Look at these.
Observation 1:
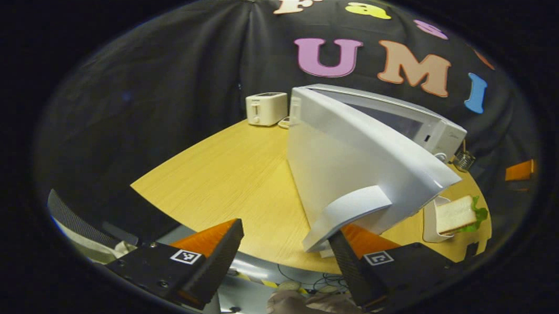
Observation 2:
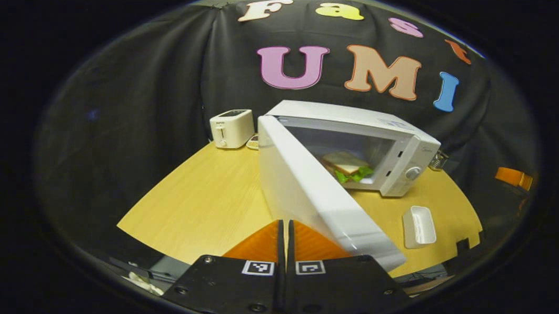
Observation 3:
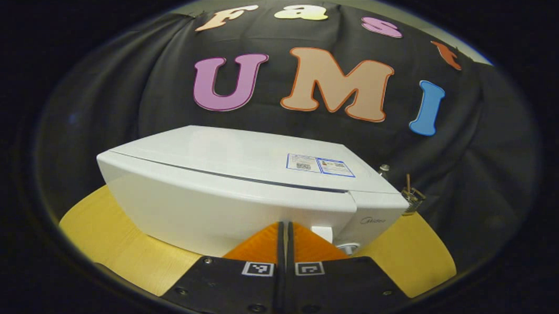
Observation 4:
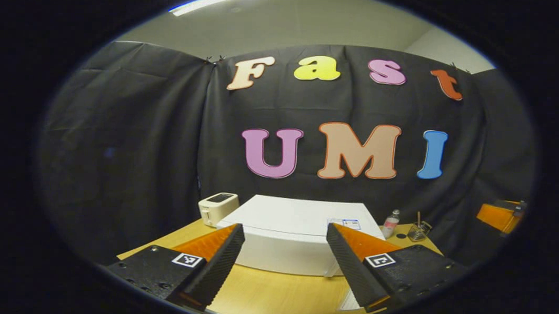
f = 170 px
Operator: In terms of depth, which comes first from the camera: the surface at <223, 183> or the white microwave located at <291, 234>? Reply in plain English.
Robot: The white microwave located at <291, 234>.
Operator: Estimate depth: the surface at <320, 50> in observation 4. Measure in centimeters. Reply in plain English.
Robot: 71.5 cm from the camera.
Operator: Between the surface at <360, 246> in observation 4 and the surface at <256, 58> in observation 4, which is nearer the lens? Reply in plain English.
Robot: That's the surface at <360, 246> in observation 4.
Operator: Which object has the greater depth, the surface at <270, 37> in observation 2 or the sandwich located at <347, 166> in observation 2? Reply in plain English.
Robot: the surface at <270, 37> in observation 2
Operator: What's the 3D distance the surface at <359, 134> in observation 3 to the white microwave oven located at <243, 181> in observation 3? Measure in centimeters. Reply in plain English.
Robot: Straight line: 50.6 cm.
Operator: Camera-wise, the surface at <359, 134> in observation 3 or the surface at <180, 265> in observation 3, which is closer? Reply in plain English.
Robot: Closer: the surface at <180, 265> in observation 3
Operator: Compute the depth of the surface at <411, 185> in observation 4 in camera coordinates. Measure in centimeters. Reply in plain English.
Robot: Somewhere near 59.2 cm.
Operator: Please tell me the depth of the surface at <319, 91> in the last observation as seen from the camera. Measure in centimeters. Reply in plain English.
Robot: Somewhere near 72.7 cm.
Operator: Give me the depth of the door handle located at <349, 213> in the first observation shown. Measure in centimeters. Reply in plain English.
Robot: 10.0 cm from the camera.
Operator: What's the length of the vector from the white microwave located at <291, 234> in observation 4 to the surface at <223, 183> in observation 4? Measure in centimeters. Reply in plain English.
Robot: Just about 63.9 cm.
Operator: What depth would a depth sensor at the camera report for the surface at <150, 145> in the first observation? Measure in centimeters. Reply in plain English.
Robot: 54.3 cm.
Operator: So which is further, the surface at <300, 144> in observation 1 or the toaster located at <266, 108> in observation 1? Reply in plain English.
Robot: Probably the toaster located at <266, 108> in observation 1.
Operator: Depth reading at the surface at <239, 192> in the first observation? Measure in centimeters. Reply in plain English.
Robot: 33.6 cm, roughly.
